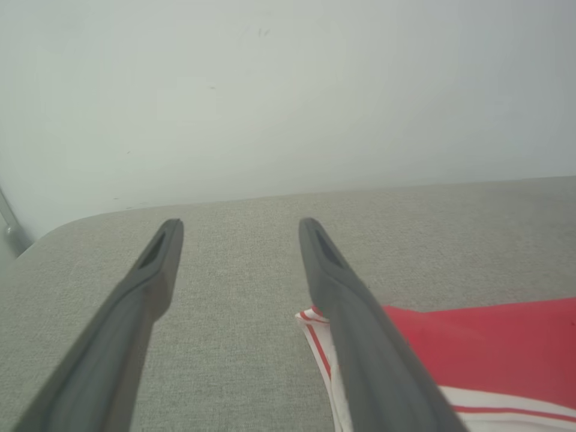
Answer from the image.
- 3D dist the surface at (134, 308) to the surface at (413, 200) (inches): 17.6
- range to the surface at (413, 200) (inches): 17.9
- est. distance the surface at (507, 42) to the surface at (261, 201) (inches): 23.0
